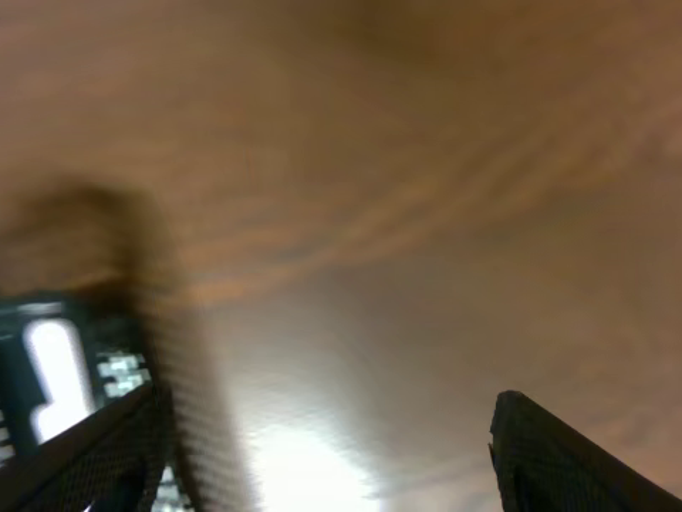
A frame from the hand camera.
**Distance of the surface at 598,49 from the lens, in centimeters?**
30.3 centimeters

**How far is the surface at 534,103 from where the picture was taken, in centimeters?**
30.5 centimeters

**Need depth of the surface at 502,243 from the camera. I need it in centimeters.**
31.0 centimeters

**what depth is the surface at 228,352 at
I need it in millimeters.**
316 millimeters

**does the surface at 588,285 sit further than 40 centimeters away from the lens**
No

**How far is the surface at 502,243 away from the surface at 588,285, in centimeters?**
6.4 centimeters

